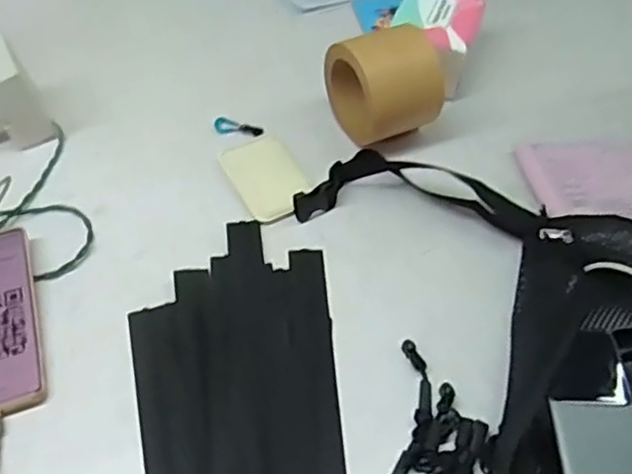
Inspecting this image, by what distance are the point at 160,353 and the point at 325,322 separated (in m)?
0.134

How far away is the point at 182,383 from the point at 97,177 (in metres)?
0.241

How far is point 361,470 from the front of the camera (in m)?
0.453

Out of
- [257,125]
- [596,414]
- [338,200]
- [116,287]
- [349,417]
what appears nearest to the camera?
[596,414]

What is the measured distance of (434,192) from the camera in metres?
0.588

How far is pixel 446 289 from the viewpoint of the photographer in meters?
0.536

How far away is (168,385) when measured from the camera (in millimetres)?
479

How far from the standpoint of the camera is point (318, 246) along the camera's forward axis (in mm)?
568

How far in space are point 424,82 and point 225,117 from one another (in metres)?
0.216

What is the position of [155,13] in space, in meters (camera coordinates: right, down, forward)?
(-0.222, -0.309, 0.832)

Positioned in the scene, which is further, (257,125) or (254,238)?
(257,125)

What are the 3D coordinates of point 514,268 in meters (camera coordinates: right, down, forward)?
(0.161, 0.024, 0.536)

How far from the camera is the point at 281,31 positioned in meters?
0.762

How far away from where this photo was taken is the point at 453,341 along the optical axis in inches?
19.98

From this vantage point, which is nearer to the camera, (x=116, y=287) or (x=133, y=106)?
(x=116, y=287)

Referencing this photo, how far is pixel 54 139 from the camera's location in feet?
2.075

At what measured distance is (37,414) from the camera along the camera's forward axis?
466 mm

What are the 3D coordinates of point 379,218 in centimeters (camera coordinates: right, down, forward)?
(5.7, -1.8, 58.7)

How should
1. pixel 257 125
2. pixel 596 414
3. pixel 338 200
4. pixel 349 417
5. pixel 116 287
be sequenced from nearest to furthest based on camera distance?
pixel 596 414
pixel 349 417
pixel 116 287
pixel 338 200
pixel 257 125

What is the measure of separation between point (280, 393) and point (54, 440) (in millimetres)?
166

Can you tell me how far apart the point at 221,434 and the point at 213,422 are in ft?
0.035

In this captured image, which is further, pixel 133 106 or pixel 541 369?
pixel 133 106

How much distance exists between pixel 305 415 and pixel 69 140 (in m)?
0.382
